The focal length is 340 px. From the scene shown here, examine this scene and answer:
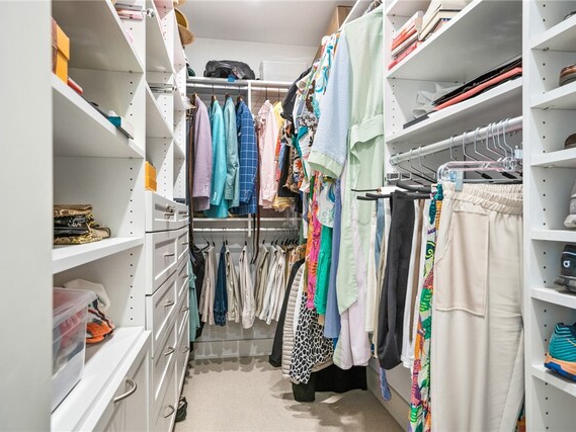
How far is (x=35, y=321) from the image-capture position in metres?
0.50

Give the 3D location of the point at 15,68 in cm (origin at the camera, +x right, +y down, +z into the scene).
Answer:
(-39, -21, 49)

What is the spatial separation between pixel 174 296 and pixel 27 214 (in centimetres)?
117

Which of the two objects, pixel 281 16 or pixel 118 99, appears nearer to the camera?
pixel 118 99

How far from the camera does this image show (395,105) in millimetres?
1437

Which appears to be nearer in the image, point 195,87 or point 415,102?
point 415,102

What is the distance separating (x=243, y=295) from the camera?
2.66m

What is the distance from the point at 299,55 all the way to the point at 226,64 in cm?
75

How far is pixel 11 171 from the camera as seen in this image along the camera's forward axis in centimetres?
49

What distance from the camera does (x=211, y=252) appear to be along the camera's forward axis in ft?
8.74

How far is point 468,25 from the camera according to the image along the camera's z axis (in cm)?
106

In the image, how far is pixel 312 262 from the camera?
1637 mm

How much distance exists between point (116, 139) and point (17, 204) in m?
0.42

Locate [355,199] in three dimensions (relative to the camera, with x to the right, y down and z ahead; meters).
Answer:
(0.28, -0.07, 1.38)

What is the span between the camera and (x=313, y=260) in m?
1.63

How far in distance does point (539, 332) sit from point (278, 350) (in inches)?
61.4

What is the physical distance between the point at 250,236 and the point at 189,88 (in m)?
1.31

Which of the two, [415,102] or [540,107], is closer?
[540,107]

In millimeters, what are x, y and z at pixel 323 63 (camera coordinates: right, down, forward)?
(165, -708, 1560)

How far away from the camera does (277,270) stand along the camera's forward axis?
2598 millimetres

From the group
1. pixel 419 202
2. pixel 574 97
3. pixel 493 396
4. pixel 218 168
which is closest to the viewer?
pixel 574 97

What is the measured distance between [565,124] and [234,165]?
2.02 m

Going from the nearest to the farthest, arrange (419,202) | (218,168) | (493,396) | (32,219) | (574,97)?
1. (32,219)
2. (574,97)
3. (493,396)
4. (419,202)
5. (218,168)
